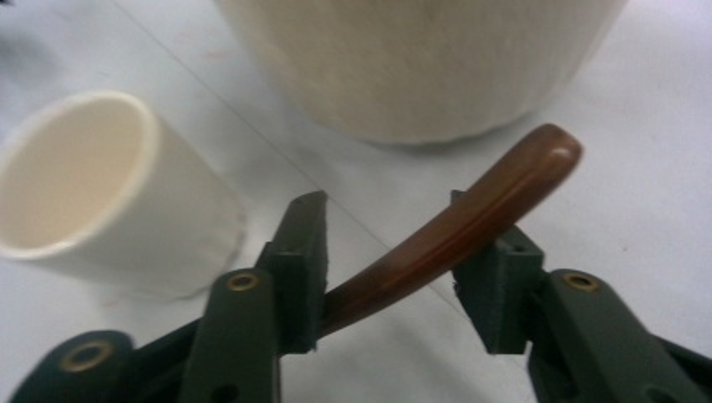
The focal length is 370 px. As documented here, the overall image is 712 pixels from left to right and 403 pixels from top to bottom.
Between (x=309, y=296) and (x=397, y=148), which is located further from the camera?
(x=397, y=148)

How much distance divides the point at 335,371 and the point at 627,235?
123 mm

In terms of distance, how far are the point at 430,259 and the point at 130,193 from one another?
0.088 metres

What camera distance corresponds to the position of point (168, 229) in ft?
0.404

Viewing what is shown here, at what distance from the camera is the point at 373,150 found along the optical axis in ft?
0.585

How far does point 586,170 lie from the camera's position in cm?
15.3

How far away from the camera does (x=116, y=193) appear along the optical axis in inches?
6.38

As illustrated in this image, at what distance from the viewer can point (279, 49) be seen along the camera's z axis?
0.123 meters

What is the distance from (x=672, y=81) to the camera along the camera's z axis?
0.535 ft

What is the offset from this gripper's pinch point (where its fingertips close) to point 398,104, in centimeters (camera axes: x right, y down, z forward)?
(0.6, -4.0, 1.5)

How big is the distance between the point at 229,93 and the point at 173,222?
0.390ft

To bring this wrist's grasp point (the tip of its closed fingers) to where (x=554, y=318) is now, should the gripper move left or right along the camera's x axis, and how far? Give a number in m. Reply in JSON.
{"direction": "right", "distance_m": 0.027}

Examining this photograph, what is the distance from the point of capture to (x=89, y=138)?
5.57 inches

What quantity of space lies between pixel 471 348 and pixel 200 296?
0.115m

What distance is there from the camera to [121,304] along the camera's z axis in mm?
169

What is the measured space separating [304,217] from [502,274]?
46 millimetres

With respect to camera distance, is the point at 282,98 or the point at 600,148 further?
the point at 282,98

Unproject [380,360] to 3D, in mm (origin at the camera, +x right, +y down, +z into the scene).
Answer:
(9, 60, 137)

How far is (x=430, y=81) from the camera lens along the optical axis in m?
0.115

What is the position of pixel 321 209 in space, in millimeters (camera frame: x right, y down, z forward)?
(-9, 2, 93)

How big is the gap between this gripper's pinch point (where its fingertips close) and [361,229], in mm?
50

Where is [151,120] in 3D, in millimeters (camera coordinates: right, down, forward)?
(-66, -26, 118)

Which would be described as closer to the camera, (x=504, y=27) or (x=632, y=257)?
(x=504, y=27)

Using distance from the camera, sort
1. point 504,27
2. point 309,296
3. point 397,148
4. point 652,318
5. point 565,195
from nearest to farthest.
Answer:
1. point 309,296
2. point 504,27
3. point 652,318
4. point 565,195
5. point 397,148

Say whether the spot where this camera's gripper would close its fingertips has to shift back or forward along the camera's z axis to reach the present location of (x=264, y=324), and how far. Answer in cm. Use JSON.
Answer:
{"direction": "back", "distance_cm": 5.3}

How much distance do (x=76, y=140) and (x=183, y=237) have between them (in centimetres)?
5.9

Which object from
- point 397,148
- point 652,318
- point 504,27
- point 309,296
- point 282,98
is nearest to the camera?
point 309,296
